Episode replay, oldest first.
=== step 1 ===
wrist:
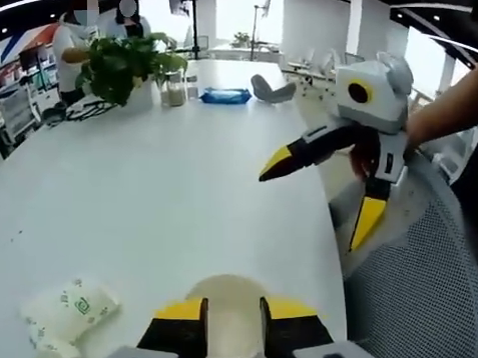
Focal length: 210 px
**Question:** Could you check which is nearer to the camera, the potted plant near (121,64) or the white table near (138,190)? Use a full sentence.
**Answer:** Out of the potted plant near (121,64) and the white table near (138,190), closest to the camera is the white table.

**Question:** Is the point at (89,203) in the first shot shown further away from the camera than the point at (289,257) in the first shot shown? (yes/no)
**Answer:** Yes

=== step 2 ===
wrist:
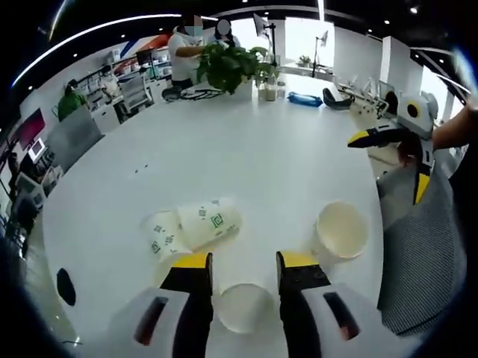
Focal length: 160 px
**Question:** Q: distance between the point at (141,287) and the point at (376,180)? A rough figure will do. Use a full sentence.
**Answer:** From the point at (141,287) to the point at (376,180) it is 57 cm.

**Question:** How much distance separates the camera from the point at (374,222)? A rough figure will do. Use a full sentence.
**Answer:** From the viewpoint of this photo, the point at (374,222) is 23 cm away.

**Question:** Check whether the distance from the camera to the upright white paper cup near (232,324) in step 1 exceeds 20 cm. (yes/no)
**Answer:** No

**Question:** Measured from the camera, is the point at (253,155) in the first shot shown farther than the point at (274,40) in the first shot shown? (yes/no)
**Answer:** No

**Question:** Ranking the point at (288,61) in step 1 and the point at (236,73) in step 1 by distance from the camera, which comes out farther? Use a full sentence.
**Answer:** Of the pair the point at (288,61) in step 1 and the point at (236,73) in step 1, the one farther out is the point at (288,61) in step 1.

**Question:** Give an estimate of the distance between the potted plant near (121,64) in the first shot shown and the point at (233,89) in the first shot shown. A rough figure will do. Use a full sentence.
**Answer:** The point at (233,89) in the first shot shown lies at a distance from the potted plant near (121,64) in the first shot shown of about 43 cm.

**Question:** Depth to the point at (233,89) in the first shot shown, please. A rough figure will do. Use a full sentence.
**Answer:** Looking through the camera, the point at (233,89) in the first shot shown is about 78 cm away.

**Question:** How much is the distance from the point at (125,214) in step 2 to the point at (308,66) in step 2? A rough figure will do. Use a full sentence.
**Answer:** The point at (125,214) in step 2 and the point at (308,66) in step 2 are 439 cm apart.

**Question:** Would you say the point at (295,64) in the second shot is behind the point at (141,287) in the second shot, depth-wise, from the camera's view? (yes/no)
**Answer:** Yes

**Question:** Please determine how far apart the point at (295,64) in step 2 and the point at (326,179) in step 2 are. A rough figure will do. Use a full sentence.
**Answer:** The direct distance between the point at (295,64) in step 2 and the point at (326,179) in step 2 works out to 423 cm.

